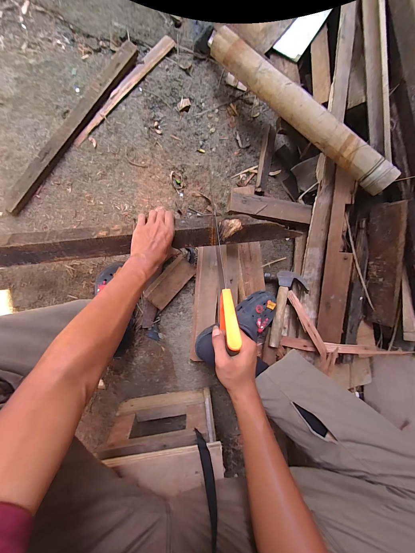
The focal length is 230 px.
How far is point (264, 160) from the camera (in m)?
0.646
